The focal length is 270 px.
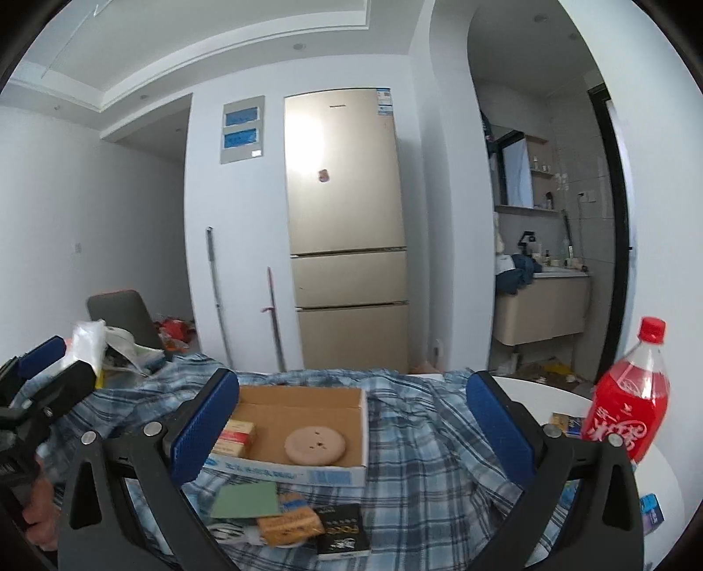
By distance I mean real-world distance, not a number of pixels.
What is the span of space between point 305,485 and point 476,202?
1.360m

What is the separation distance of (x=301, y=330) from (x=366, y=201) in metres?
0.664

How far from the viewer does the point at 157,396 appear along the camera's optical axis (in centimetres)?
38.8

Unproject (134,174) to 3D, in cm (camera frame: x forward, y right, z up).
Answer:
(215.5, -250.8, 138.0)

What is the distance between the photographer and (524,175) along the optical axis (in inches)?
61.81

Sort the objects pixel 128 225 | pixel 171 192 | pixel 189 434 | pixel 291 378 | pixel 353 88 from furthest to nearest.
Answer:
pixel 171 192 > pixel 128 225 > pixel 353 88 > pixel 291 378 > pixel 189 434

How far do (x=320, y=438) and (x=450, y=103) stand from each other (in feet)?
5.053

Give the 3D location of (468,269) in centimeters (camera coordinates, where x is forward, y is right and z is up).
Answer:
(127.3, 59.4, 11.8)

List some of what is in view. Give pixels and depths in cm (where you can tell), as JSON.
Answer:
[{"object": "green sheet", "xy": [246, 501], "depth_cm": 21.6}, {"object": "red cola bottle", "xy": [628, 404]}, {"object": "blue plaid cloth", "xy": [431, 457], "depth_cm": 29.7}, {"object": "open cardboard box", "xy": [363, 422], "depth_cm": 35.7}, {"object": "red-and-yellow packet", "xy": [235, 435], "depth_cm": 32.0}, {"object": "orange packet", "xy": [288, 525]}]

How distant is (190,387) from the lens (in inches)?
17.83

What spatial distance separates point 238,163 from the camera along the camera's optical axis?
62.40 inches

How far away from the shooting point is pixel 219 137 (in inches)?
60.69

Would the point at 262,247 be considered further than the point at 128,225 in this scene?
No

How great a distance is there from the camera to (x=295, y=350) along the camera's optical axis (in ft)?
5.947

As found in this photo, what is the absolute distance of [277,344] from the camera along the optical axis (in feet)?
4.880

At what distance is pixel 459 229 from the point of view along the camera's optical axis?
123.6 cm

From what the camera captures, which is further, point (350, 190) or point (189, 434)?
point (350, 190)

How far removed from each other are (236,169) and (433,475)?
1.923 m
